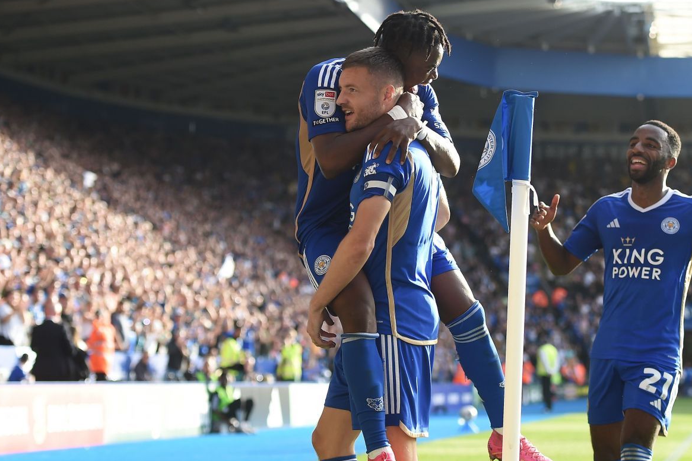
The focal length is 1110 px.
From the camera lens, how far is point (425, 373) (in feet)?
13.8

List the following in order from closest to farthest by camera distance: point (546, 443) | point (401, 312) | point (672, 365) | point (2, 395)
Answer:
point (401, 312), point (672, 365), point (2, 395), point (546, 443)

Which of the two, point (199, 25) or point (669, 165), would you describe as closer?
point (669, 165)

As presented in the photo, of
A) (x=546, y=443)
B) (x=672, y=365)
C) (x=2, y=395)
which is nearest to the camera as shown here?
(x=672, y=365)

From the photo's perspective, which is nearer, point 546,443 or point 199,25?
point 546,443

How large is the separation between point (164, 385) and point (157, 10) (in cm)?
1623

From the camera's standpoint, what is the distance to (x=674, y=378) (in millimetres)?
5183

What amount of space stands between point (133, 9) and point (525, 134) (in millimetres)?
28264

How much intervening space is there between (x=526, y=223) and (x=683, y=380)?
121ft

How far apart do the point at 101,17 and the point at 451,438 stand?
1846 centimetres

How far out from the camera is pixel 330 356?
29.8m

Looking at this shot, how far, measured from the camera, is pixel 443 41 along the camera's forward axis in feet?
14.0

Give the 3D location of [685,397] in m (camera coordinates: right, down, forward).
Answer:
(11.82, 5.82, 38.20)

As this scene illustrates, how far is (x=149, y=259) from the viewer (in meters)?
26.6

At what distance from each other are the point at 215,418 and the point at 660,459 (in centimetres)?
814

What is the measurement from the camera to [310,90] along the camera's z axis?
4.17m

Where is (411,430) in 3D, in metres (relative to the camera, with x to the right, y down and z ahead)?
(0.24, 0.73, 4.06)

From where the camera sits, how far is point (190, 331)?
936 inches

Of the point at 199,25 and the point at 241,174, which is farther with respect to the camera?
the point at 241,174

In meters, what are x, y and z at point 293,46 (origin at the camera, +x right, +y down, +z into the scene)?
(-1.60, -5.63, 34.39)

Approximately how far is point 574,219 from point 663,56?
7891mm

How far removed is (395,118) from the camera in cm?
407

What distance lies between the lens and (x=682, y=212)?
537 centimetres
